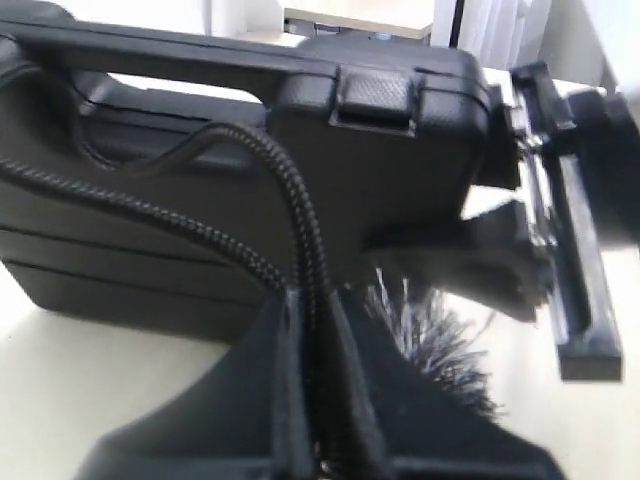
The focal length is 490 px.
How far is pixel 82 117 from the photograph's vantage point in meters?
0.217

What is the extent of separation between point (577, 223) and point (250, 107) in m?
0.139

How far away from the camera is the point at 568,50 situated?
2.043 meters

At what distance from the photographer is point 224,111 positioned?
218 mm

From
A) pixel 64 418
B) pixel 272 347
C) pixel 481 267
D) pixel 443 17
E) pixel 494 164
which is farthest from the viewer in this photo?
pixel 443 17

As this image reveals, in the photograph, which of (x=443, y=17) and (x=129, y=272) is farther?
(x=443, y=17)

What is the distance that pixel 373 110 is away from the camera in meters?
0.169

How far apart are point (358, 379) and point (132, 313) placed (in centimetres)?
27.2

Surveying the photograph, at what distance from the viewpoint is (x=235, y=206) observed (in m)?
0.217

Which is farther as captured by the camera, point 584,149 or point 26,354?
point 26,354

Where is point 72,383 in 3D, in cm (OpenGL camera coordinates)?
(-15.2, -10.3, -30.9)

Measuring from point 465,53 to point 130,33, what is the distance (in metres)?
0.131

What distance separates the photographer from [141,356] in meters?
0.327

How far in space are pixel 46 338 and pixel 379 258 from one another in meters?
0.253

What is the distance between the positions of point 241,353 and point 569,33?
7.613 feet

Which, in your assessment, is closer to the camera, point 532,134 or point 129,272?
point 532,134

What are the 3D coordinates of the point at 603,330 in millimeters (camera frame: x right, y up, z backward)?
(90, -35, -156)

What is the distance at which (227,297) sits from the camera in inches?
10.99

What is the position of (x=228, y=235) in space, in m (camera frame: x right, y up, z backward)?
(-0.042, -0.008, -0.232)

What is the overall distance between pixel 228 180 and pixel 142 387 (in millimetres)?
173

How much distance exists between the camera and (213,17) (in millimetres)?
905

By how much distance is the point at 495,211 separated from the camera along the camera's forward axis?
184mm

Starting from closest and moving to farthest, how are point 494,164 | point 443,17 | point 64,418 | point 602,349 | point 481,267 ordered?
point 602,349
point 481,267
point 494,164
point 64,418
point 443,17
